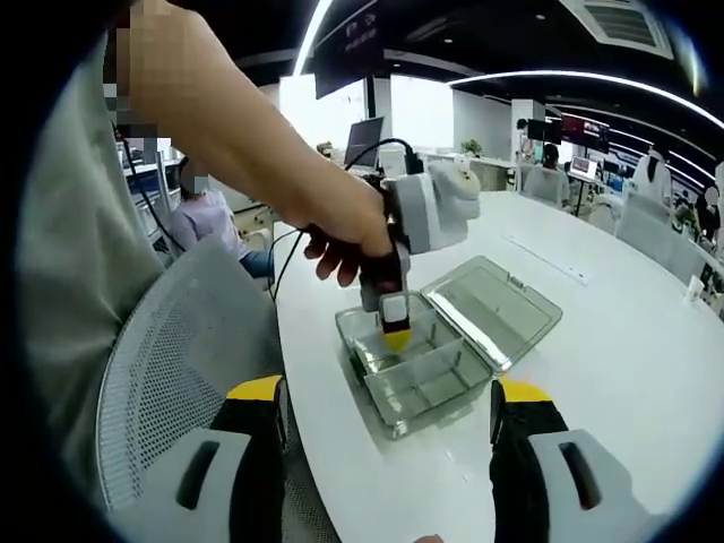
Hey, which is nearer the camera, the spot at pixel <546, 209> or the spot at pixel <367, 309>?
Going with the spot at pixel <367, 309>.

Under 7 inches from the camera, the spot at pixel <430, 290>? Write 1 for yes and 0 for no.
0

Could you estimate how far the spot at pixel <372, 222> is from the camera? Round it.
It's about 7 inches away.

